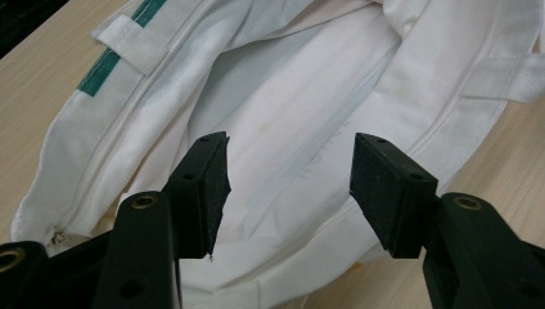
Work out how far the white cloth at x=309, y=116 is from the camera's viewpoint. Give it in millimetres. A rough figure will do. Leave out the unit.
214

I'm checking: point x=379, y=251 further than 260 millimeters from the camera? True or false?
False

Which has the larger distance to the camera, point x=332, y=198 or point x=163, y=49?
point x=163, y=49

Tell me the distance from the viewpoint to point x=274, y=173. Give it in millimetres. A rough figure will do. Leave out the unit.
203

Need to know how much deeper point x=117, y=129 is than point x=288, y=282. Give it in millimetres. A rough figure will do. Leave out the unit.
39

What depth does the camera see point x=336, y=179 at? Give it in millimetres. A rough figure will do. Leave out the unit.
159

